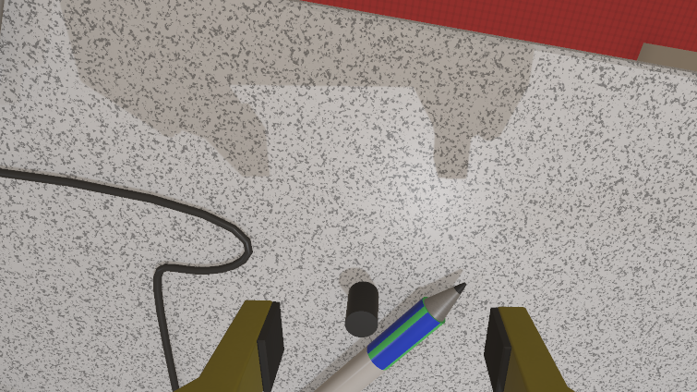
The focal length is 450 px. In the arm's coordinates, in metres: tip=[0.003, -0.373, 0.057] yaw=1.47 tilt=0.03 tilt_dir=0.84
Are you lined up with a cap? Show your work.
Cap: pixel (362, 309)
Going straight down, the gripper lands at: (384, 221)
Error right in the picture ≈ -0.010 m
Error up in the picture ≈ -0.034 m
Picture right, in the arm's axes = (cos(yaw), sin(yaw)) = (cos(1.47), sin(1.47)) = (0.101, 0.995)
Picture up, in the arm's axes = (-sin(yaw), cos(yaw)) = (-0.995, 0.101)
Move = error right × picture right + error up × picture up = -0.010 × (0.101, 0.995) + (-0.034) × (-0.995, 0.101) = (0.033, -0.013) m
New position = tip + move = (0.003, -0.373) + (0.033, -0.013) = (0.036, -0.386) m
Length of the move = √(0.033² + (-0.013)²) = 0.035 m
Lined up (within 0.02 m)? 0.035 ≥ 0.02, so no
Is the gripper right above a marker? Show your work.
Marker: pixel (380, 355)
Going straight down, the gripper lands at: (384, 221)
Error right in the picture ≈ -0.001 m
Error up in the picture ≈ -0.070 m
Picture right, in the arm's axes = (cos(yaw), sin(yaw)) = (cos(1.47), sin(1.47)) = (0.101, 0.995)
Picture up, in the arm's axes = (-sin(yaw), cos(yaw)) = (-0.995, 0.101)
Move = error right × picture right + error up × picture up = -0.001 × (0.101, 0.995) + (-0.070) × (-0.995, 0.101) = (0.070, -0.008) m
New position = tip + move = (0.003, -0.373) + (0.070, -0.008) = (0.073, -0.381) m
Length of the move = √(0.070² + (-0.008)²) = 0.070 m
Lined up (within 0.02 m)? 0.070 ≥ 0.02, so no
